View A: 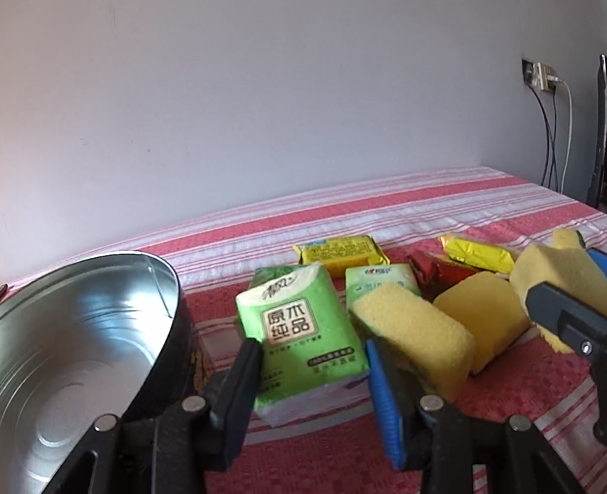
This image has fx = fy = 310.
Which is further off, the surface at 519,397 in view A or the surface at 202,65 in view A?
surface at 202,65 in view A
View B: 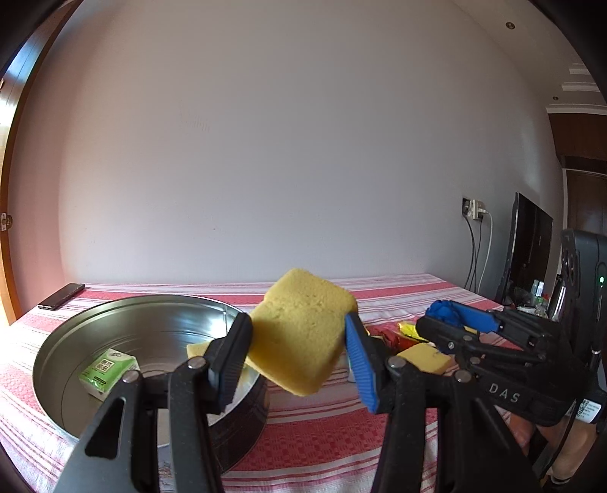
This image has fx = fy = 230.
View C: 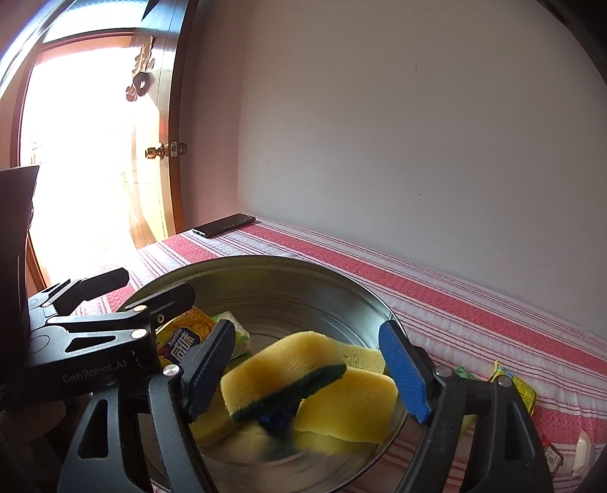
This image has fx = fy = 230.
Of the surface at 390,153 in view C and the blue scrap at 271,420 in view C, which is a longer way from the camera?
surface at 390,153 in view C
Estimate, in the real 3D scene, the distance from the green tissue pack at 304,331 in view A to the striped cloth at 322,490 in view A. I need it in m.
0.078
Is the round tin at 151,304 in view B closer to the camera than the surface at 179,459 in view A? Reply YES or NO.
NO.
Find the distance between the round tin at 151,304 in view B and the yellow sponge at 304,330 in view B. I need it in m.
0.276
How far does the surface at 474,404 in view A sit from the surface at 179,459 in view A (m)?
0.151
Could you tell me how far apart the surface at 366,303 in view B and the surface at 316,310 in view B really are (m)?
0.388
